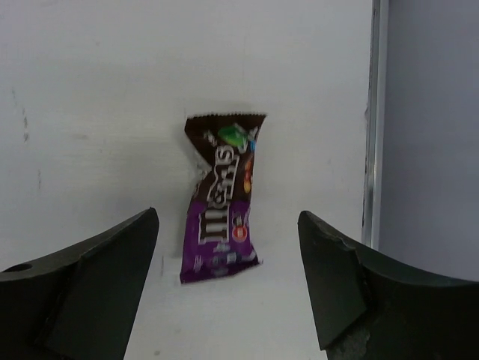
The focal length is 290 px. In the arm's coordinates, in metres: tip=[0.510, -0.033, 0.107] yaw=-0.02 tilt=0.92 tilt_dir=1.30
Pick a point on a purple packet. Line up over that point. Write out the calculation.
Purple packet: at (218, 249)
Spot straight below the gripper: (204, 207)
Offset right in the picture ≈ 0.011 m
Offset up in the picture ≈ -0.031 m
Picture right, in the arm's axes = (cos(yaw), sin(yaw)) = (cos(-0.02), sin(-0.02)) = (1.000, -0.020)
Picture up, in the arm's axes = (-sin(yaw), cos(yaw)) = (0.020, 1.000)
Move = offset right * picture right + offset up * picture up = 0.011 * (1.000, -0.020) + (-0.031) * (0.020, 1.000) = (0.010, -0.031) m
Target = tip + move = (0.510, -0.033) + (0.010, -0.031) = (0.520, -0.064) m
Distance to move = sqrt(0.010^2 + (-0.031)^2) = 0.033 m
Already lined up (within 0.02 m)? 0.033 >= 0.02, so no
